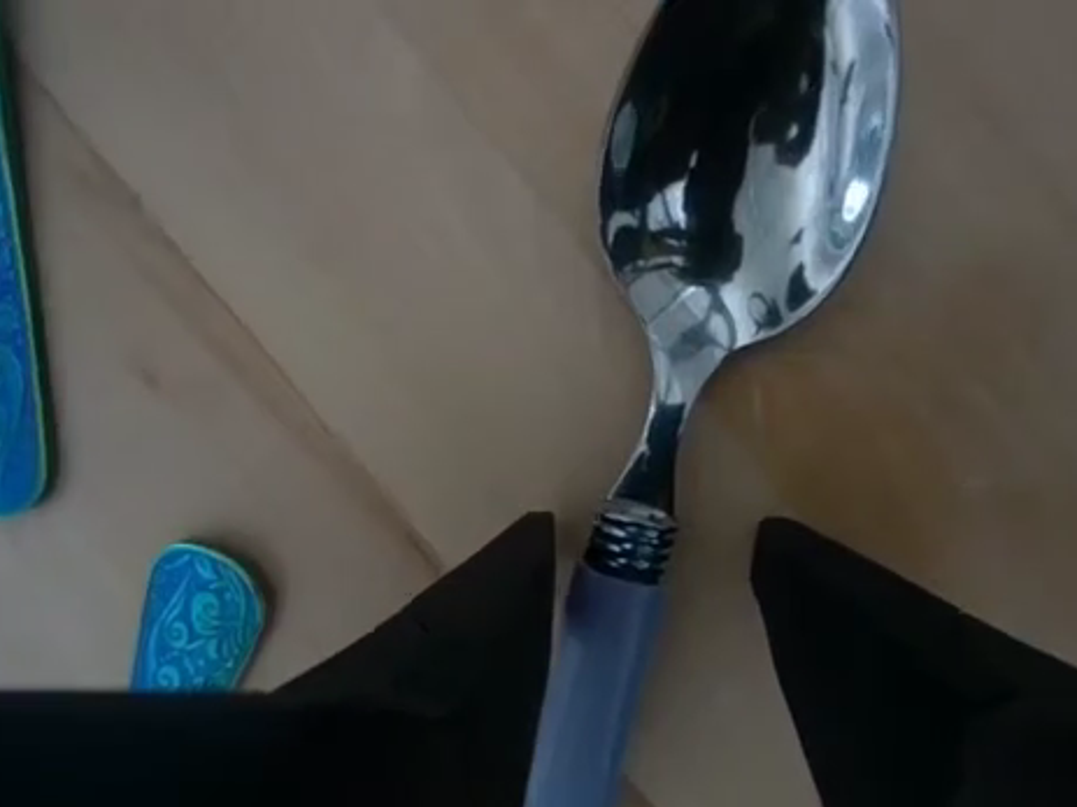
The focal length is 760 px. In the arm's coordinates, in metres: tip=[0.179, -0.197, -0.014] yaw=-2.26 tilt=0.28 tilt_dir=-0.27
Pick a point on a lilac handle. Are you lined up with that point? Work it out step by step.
Lilac handle: at (596, 696)
Where the gripper would land: (672, 557)
Error right in the image ≈ -0.010 m
Error up in the image ≈ -0.019 m
Image right, in the arm's axes = (cos(yaw), sin(yaw)) = (cos(-2.26), sin(-2.26)) = (-0.636, -0.772)
Image up, in the arm's axes = (-sin(yaw), cos(yaw)) = (0.772, -0.636)
Move = error right × image right + error up × image up = -0.010 × (-0.636, -0.772) + (-0.019) × (0.772, -0.636) = (-0.008, 0.020) m
Target = tip + move = (0.179, -0.197) + (-0.008, 0.020) = (0.171, -0.177) m
Length of the move = √((-0.008)² + 0.020²) = 0.022 m
Lined up (within 0.02 m)? 0.022 ≥ 0.02, so no
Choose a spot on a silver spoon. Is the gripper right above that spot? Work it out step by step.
Silver spoon: at (750, 161)
Where the gripper would land: (672, 557)
Error right in the image ≈ 0.010 m
Error up in the image ≈ 0.054 m
Image right, in the arm's axes = (cos(yaw), sin(yaw)) = (cos(-2.26), sin(-2.26)) = (-0.636, -0.772)
Image up, in the arm's axes = (-sin(yaw), cos(yaw)) = (0.772, -0.636)
Move = error right × image right + error up × image up = 0.010 × (-0.636, -0.772) + 0.054 × (0.772, -0.636) = (0.035, -0.042) m
Target = tip + move = (0.179, -0.197) + (0.035, -0.042) = (0.214, -0.239) m
Length of the move = √(0.035² + (-0.042)²) = 0.055 m
Lined up (within 0.02 m)? 0.055 ≥ 0.02, so no
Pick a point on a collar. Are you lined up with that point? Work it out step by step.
Collar: at (633, 543)
Where the gripper would land: (672, 557)
Error right in the image ≈ -0.005 m
Error up in the image ≈ 0.004 m
Image right, in the arm's axes = (cos(yaw), sin(yaw)) = (cos(-2.26), sin(-2.26)) = (-0.636, -0.772)
Image up, in the arm's axes = (-sin(yaw), cos(yaw)) = (0.772, -0.636)
Move = error right × image right + error up × image up = -0.005 × (-0.636, -0.772) + 0.004 × (0.772, -0.636) = (0.006, 0.001) m
Target = tip + move = (0.179, -0.197) + (0.006, 0.001) = (0.185, -0.196) m
Length of the move = √(0.006² + 0.001²) = 0.006 m
Lined up (within 0.02 m)? 0.006 < 0.02, so yes
